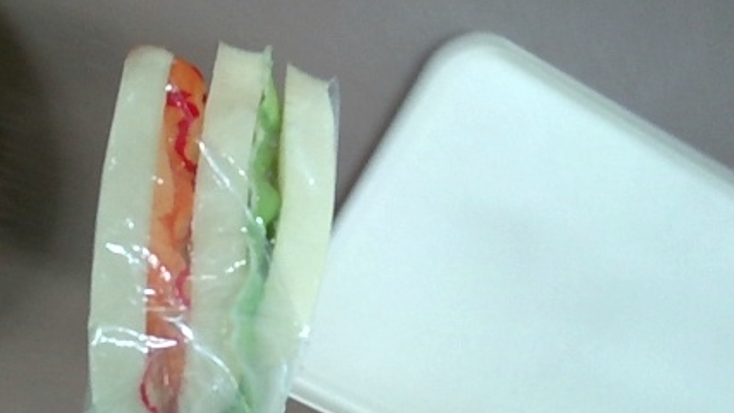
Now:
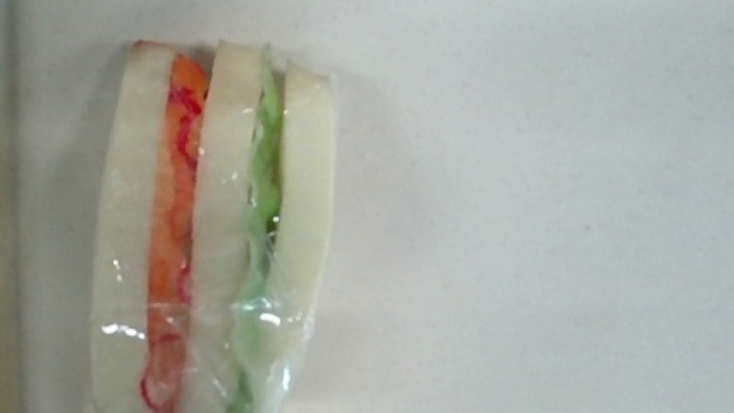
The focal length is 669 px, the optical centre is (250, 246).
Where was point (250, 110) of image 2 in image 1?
moved
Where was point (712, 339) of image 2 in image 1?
[599, 402]
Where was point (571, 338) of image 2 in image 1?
[539, 376]
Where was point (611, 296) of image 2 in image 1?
[563, 364]
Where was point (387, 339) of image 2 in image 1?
[462, 345]
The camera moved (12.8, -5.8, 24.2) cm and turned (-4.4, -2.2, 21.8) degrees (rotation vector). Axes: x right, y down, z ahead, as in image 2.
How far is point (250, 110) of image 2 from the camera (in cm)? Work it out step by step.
Match in image 1: it moved, so can't triangulate
Depth ≈ 14.9 cm
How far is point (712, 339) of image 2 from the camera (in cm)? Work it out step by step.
Match in image 1: (599, 402)
Lens distortion: small
With the camera's turn undone = (599, 402) rotated by (4.4, 2.2, -21.8) degrees = (653, 206)
Disparity in y = 206 - 339 = -133 px
Pixels from centre = 206 - 246 = -40 px
Depth = (focal length · move down - pixels from centre · move ahead) / disparity = (669 · (-5.8) - (-40) · 24.2) / (-133) = (-3880.2 - (-968)) / (-133) = -2912.2 / (-133) = 21.9 cm
